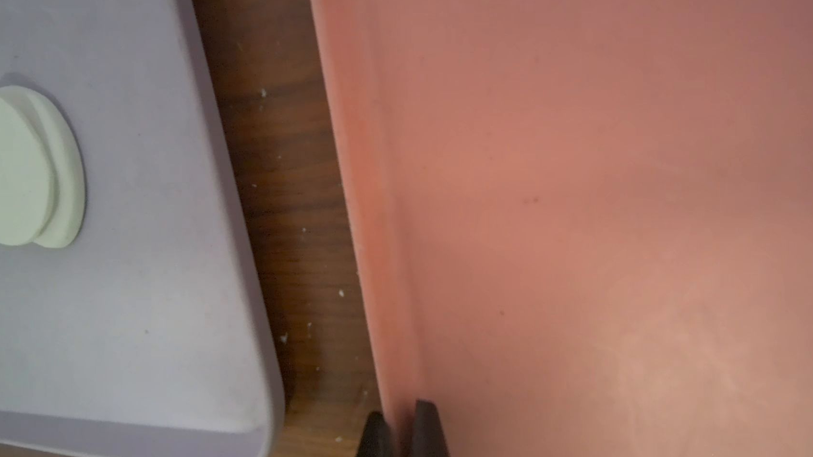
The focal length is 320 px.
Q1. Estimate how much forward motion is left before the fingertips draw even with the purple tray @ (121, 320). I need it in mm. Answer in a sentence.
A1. In the pointing direction, the distance still to close between the jaws and the purple tray @ (121, 320) is 44 mm.

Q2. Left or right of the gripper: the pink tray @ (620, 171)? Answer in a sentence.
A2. Relative to my fingers, the pink tray @ (620, 171) is on my right.

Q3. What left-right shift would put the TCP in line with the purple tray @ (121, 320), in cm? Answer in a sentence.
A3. Seen from the wrist camera, the purple tray @ (121, 320) is offset from the fingertips by 11.3 cm left.

